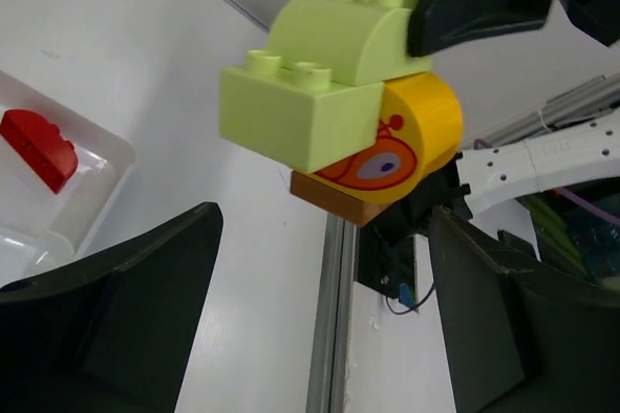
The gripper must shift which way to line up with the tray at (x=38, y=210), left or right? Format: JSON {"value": "left"}
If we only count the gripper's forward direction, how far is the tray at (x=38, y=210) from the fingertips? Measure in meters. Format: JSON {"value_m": 0.09}
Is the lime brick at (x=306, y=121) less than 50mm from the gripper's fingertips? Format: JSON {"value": false}
